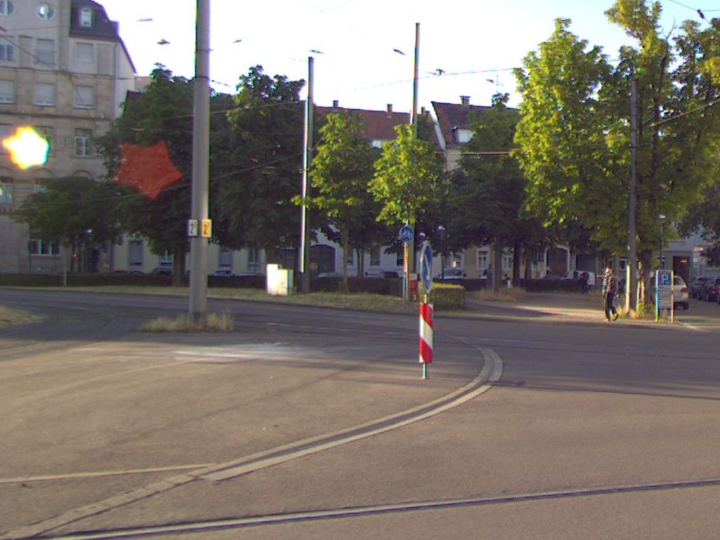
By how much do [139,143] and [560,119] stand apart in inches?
1152

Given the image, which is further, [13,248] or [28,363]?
[13,248]

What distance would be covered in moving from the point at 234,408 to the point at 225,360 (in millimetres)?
4338

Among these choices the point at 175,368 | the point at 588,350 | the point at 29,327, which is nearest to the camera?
the point at 175,368

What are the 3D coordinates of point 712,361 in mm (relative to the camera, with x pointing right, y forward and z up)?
(5589, 12511, -1409)

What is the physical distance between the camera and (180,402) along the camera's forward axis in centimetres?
866

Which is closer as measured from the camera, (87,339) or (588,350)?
(588,350)

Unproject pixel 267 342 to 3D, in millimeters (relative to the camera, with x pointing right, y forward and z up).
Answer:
(-1578, 15542, -1259)

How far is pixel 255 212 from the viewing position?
43534 millimetres

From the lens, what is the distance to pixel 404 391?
949 cm

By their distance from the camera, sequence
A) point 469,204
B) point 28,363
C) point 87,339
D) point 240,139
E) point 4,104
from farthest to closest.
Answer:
point 4,104, point 240,139, point 469,204, point 87,339, point 28,363

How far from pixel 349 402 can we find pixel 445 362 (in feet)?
12.6

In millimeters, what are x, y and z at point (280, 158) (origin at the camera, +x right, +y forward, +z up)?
(-3927, 44635, 5581)

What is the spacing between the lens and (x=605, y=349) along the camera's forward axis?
1487 centimetres

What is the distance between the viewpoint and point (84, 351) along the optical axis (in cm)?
1433

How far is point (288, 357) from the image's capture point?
41.6ft

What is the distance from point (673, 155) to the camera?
2814cm

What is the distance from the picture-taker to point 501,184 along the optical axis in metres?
40.4

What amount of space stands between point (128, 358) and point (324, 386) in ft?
14.3

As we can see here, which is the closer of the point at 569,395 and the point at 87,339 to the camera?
the point at 569,395

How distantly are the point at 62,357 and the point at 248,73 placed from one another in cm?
3545

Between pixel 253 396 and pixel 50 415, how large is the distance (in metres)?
1.92

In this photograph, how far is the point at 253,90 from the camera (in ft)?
150
